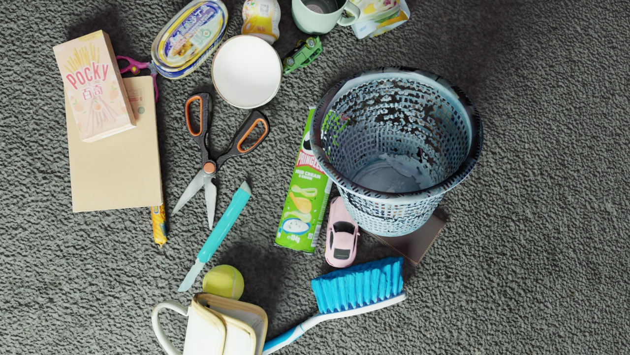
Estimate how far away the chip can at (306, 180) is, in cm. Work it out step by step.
Opposite edges: (313, 106), (277, 246)
Real span across the view ~ 23.6 cm
Span in pixels = sqrt((313 - 277)**2 + (246 - 106)**2) = 145 px
Focal length ~ 450 px
Distance = focal length * real span / span in pixels = 450 * 23.6 / 145 = 73.2 cm
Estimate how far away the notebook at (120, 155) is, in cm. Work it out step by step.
Opposite edges: (125, 77), (135, 207)
Real span across the view ~ 20.8 cm
Span in pixels = sqrt((135 - 125)**2 + (207 - 77)**2) = 130 px
Distance = focal length * real span / span in pixels = 450 * 20.8 / 130 = 72.0 cm
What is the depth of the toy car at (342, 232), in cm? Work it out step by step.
Opposite edges: (340, 196), (334, 267)
Real span across the view ~ 12.0 cm
Span in pixels = sqrt((340 - 334)**2 + (267 - 196)**2) = 71 px
Distance = focal length * real span / span in pixels = 450 * 12.0 / 71 = 76.1 cm
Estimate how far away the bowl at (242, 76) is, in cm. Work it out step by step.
Opposite edges: (246, 34), (246, 109)
Real span across the view ~ 12.0 cm
Span in pixels = 109 - 34 = 75 px
Distance = focal length * real span / span in pixels = 450 * 12.0 / 75 = 72.0 cm
